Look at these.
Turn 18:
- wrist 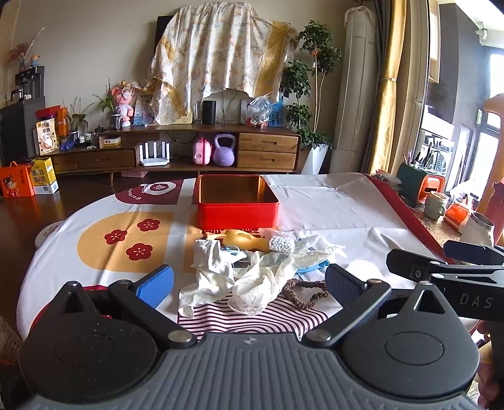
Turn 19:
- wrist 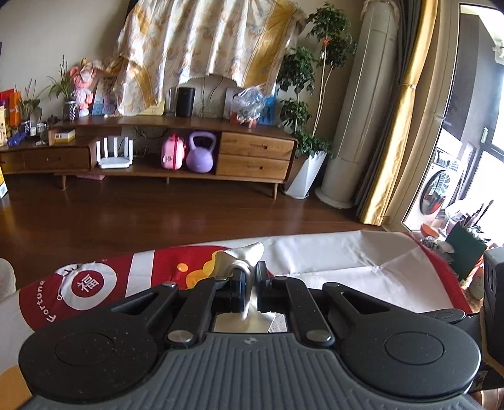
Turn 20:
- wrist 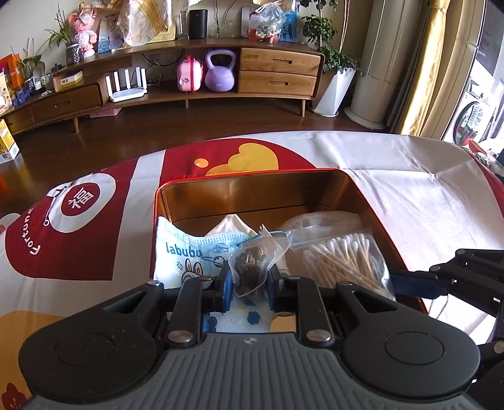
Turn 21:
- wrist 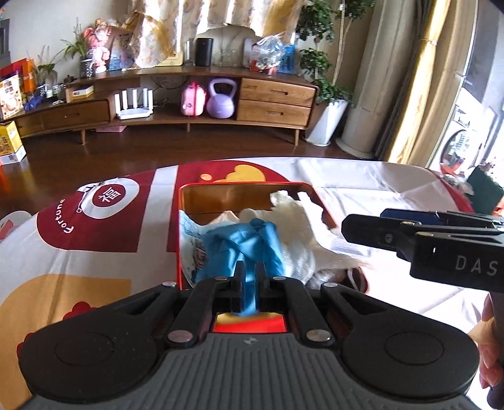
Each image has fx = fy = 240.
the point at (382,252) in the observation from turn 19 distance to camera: 50 cm
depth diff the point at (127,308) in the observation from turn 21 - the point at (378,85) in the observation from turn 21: -125 cm
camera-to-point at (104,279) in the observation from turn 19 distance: 31 cm
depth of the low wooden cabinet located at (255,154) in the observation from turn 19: 148 cm
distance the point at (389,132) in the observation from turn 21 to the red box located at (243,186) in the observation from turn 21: 161 cm
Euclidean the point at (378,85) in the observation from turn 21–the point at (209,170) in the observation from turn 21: 157 cm
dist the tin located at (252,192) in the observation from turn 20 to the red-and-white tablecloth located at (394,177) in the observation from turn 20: 25 cm
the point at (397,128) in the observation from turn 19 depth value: 130 cm
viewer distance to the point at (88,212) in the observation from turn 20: 23 cm
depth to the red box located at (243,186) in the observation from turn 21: 30 cm
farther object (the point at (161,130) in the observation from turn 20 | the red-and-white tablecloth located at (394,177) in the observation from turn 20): The point at (161,130) in the observation from turn 20
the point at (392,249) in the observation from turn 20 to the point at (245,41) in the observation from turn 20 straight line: 143 cm
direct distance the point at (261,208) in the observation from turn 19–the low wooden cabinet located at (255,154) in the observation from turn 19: 36 cm
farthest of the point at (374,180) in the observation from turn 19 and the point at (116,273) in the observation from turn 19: The point at (374,180) in the observation from turn 19
